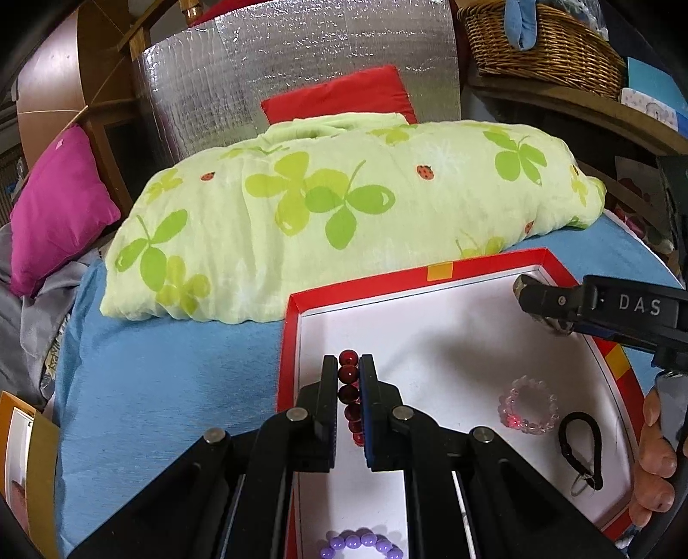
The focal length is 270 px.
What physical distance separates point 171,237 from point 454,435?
287mm

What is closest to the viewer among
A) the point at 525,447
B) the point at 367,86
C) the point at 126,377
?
the point at 525,447

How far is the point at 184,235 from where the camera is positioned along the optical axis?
0.230 meters

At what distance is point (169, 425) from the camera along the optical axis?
18.1cm

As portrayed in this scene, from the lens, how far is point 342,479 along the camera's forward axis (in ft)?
0.453

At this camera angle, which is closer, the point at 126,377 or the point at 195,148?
the point at 126,377

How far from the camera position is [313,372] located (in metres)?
0.201

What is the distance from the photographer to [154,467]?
0.149 metres

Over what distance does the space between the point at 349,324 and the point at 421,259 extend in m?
0.096

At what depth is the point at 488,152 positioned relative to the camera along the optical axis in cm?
23.6

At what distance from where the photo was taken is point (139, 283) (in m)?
0.218

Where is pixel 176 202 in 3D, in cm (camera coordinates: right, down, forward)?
(-19.6, -10.8, 24.9)

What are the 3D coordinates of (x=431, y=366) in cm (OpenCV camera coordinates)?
(6.5, 5.3, 18.5)

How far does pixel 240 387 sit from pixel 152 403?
11.0 centimetres

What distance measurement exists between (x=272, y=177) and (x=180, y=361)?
0.222 m

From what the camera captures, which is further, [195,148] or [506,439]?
[195,148]

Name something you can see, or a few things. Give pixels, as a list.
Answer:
- glossy dark-red bead bracelet (349, 389)

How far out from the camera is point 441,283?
23.4 cm
